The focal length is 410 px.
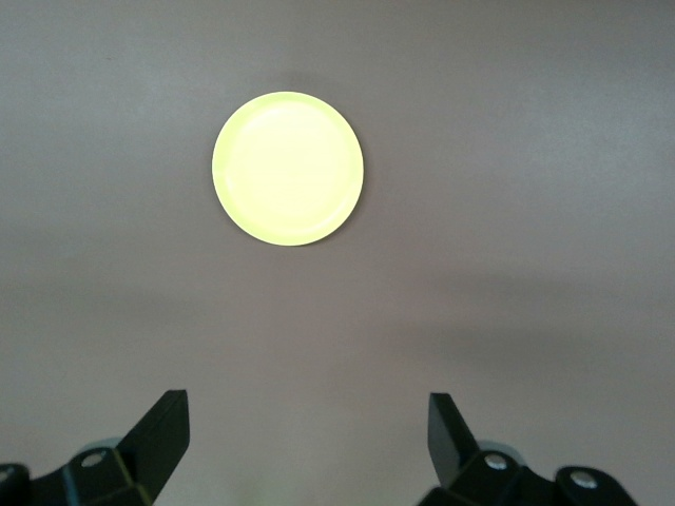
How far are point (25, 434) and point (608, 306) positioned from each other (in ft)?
2.79

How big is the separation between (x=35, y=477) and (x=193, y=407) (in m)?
0.28

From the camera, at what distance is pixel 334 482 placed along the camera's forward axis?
0.60 meters

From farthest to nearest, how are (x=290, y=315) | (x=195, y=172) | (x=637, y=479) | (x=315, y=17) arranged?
(x=637, y=479) > (x=290, y=315) > (x=195, y=172) > (x=315, y=17)

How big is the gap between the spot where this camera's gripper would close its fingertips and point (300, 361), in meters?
0.41

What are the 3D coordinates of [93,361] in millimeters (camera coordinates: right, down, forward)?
(-351, 151, 575)

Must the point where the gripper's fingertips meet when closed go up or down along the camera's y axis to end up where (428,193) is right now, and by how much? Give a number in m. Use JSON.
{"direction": "up", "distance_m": 0.137}

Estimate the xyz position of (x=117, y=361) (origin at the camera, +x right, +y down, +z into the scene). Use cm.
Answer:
(-31.5, 15.1, 57.4)

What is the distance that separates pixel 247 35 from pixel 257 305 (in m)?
0.34

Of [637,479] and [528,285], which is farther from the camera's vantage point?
[637,479]

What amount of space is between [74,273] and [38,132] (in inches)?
7.32

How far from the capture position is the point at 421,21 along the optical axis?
47.7 cm

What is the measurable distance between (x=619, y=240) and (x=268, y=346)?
0.48 meters

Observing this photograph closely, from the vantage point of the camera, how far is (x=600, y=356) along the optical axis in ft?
1.82

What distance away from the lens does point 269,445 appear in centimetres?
59.5

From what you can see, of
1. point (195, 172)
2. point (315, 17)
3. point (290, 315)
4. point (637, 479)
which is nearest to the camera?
point (315, 17)

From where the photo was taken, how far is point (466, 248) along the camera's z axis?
0.53 meters

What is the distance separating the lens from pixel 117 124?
50.8 cm

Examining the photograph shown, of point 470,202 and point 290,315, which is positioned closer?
point 470,202

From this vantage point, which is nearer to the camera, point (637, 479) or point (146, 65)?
point (146, 65)

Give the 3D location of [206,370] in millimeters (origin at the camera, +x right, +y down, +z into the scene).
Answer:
(-189, 164, 574)

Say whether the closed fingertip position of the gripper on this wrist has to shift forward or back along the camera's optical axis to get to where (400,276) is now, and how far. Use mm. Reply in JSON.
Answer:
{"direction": "forward", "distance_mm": 375}

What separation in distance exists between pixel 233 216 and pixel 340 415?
1.040 ft

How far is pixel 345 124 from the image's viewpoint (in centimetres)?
48.8

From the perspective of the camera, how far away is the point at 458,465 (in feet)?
0.38

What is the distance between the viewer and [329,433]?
0.59 meters

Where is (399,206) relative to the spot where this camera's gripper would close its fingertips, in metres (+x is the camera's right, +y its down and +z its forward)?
(0.086, -0.122, 0.356)
